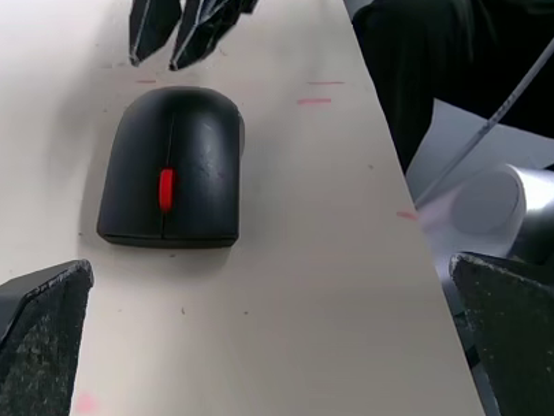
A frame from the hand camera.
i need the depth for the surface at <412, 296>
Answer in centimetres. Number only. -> 21.1
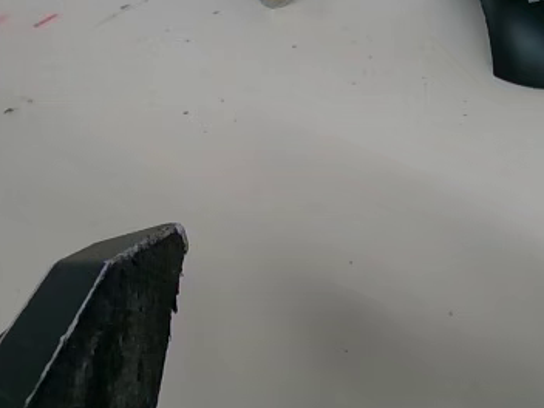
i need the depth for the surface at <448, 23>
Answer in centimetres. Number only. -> 22.7
